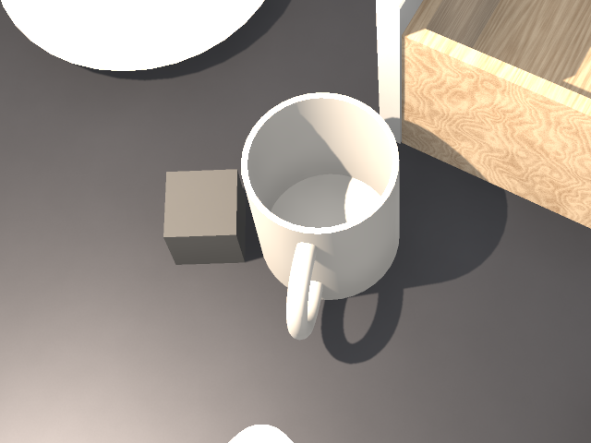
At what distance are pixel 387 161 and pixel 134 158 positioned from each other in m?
0.157

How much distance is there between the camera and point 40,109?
69.4cm

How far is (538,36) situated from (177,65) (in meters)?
0.204

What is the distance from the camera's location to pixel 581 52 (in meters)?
0.663

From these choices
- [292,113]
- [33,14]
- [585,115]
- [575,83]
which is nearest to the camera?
[585,115]

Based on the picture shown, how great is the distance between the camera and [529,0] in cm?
67.9

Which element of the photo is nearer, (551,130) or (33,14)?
(551,130)

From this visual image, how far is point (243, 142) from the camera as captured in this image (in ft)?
2.215

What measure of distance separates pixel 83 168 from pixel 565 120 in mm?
273

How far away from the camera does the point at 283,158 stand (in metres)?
0.624

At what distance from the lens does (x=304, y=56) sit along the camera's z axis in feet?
2.279

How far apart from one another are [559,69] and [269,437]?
0.268 metres

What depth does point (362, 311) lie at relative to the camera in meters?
0.629

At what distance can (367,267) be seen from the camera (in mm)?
607

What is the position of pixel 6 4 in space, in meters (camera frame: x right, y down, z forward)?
(-0.166, -0.125, 0.698)

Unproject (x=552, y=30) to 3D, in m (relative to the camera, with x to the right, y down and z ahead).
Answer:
(0.142, -0.105, 0.670)

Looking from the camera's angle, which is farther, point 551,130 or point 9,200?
point 9,200

